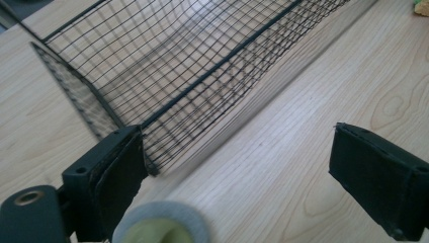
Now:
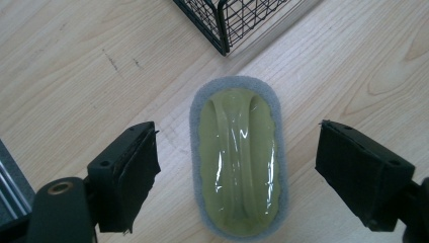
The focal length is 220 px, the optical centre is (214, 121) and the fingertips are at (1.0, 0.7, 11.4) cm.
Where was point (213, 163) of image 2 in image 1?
out of view
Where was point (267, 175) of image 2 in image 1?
out of view
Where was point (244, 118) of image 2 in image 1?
out of view
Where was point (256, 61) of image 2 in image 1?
[189, 180]
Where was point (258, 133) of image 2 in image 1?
out of view
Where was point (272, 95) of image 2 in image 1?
[197, 223]
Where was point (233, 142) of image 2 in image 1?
out of view
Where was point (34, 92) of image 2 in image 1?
out of view
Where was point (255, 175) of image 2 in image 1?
out of view
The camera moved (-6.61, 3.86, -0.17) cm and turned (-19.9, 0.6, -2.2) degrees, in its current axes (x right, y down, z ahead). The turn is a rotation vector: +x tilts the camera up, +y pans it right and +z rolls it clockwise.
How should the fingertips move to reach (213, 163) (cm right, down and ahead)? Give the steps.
In image 1: out of view, so can't triangulate
Estimated depth ≈ 16.5 cm
Right of the camera = (x − centre x) × depth ÷ focal length = (213 − 214) × 16.5 ÷ 220 = -0.1 cm
Down from the camera = (y − centre y) × depth ÷ focal length = (163 − 121) × 16.5 ÷ 220 = 3.1 cm
Offset = (right, down, depth) − fingertips = (-0.1, 3.1, 16.5) − (1.0, 0.7, 11.4) = (-1.1, 2.4, 5.1) cm
Would the fingertips close on that exact spot? no
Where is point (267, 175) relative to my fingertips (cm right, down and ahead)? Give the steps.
In image 1: out of view, so can't triangulate
Estimated depth ≈ 15.9 cm
Right of the camera = (x − centre x) × depth ÷ focal length = (267 − 214) × 15.9 ÷ 220 = 3.8 cm
Down from the camera = (y − centre y) × depth ÷ focal length = (175 − 121) × 15.9 ÷ 220 = 3.9 cm
Offset = (right, down, depth) − fingertips = (3.8, 3.9, 15.9) − (1.0, 0.7, 11.4) = (2.8, 3.2, 4.5) cm
Would the fingertips close on that exact spot? no
